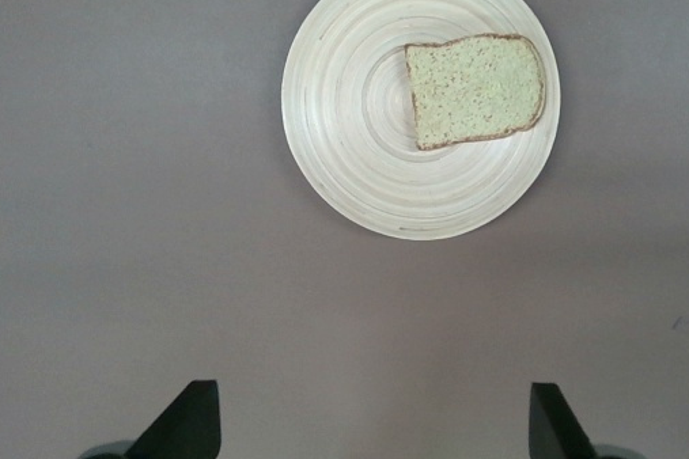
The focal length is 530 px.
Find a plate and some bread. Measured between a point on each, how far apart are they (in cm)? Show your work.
Plate: at (347, 106), depth ≈ 59.4 cm
Bread: at (477, 86), depth ≈ 56.3 cm
Gap across the image ≈ 14.4 cm
Depth gap = 59.4 − 56.3 = 3.1 cm
Straight-line distance = √(gap across the image² + depth gap²) = √(14.4² + 3.1²) = 14.7 cm
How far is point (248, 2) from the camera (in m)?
0.592
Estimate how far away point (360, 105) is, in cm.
59.6
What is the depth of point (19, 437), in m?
0.711
